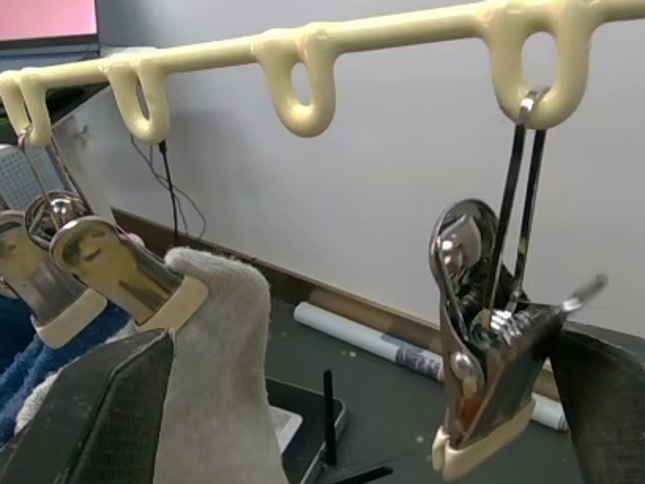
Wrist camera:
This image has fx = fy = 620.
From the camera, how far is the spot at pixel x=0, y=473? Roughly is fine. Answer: around 6 centimeters
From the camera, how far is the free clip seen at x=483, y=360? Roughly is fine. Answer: around 10 centimeters
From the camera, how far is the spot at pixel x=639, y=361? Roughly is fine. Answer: around 8 centimeters
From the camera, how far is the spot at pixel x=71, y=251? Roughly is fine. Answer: around 16 centimeters
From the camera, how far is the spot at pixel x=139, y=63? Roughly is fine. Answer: around 13 centimeters
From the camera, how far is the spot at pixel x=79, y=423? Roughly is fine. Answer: around 7 centimeters
